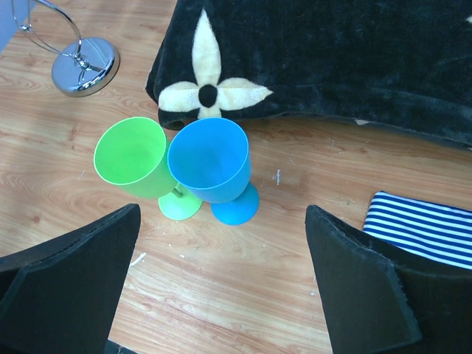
From this camera angle, which side of the green cup @ (133, 158) should you search to find the blue cup @ (208, 158): right or left? Answer in JSON.
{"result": "right"}
If the blue cup @ (208, 158) tows the green cup @ (133, 158) behind it, which way is the pair heading in the image, right or left? Answer in JSON.
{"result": "right"}
